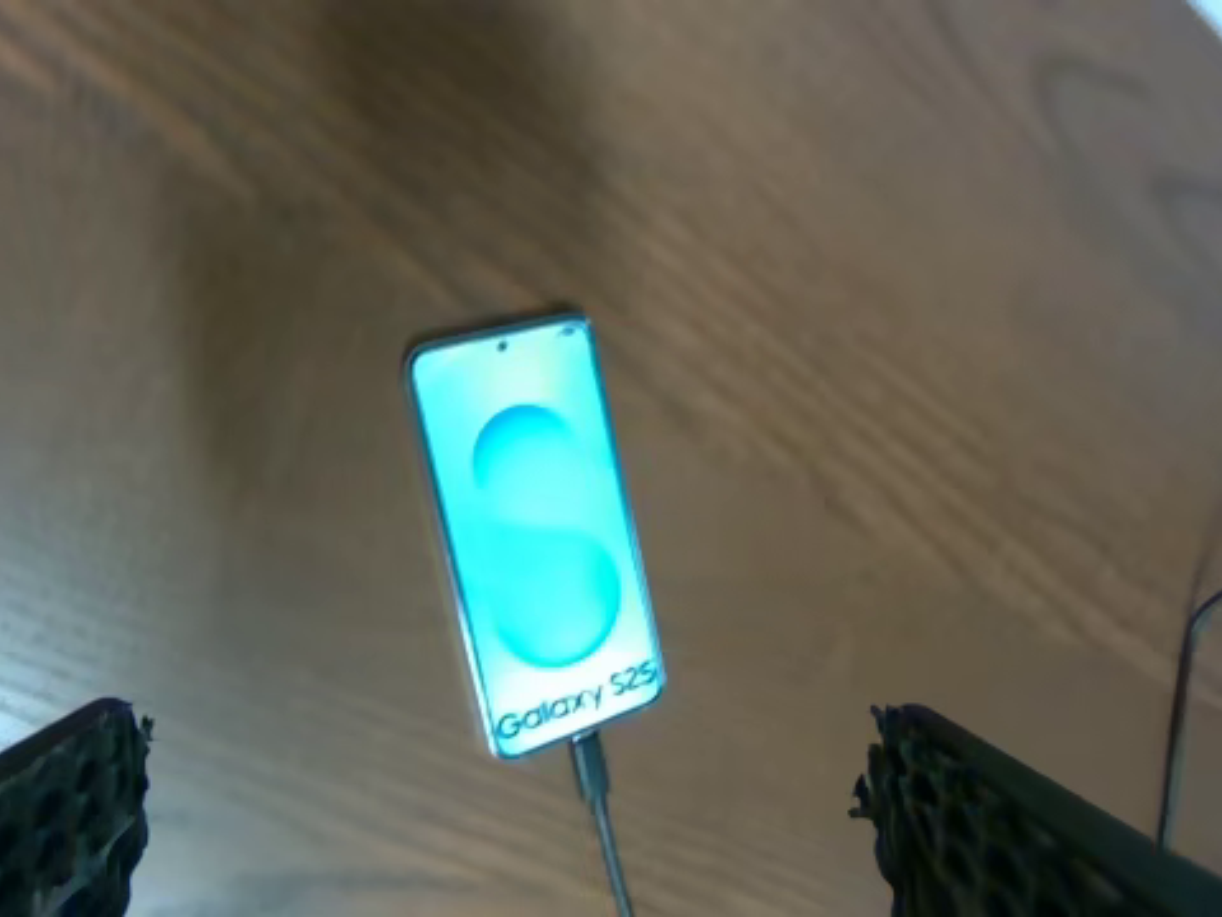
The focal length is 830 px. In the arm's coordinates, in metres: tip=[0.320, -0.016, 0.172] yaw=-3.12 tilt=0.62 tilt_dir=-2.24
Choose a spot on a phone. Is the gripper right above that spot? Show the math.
Phone: pixel (535, 523)
Spot straight below the gripper: (264, 571)
Gap right in the image ≈ 0.089 m
Gap up in the image ≈ 0.014 m
Image right, in the arm's axes = (cos(yaw), sin(yaw)) = (cos(-3.12), sin(-3.12)) = (-1.000, -0.022)
Image up, in the arm's axes = (-sin(yaw), cos(yaw)) = (0.022, -1.000)
Move = gap right × image right + gap up × image up = 0.089 × (-1.000, -0.022) + 0.014 × (0.022, -1.000) = (-0.089, -0.016) m
New position = tip + move = (0.320, -0.016) + (-0.089, -0.016) = (0.231, -0.032) m
Length of the move = √((-0.089)² + (-0.016)²) = 0.090 m
Lined up (within 0.02 m)? 0.090 ≥ 0.02, so no
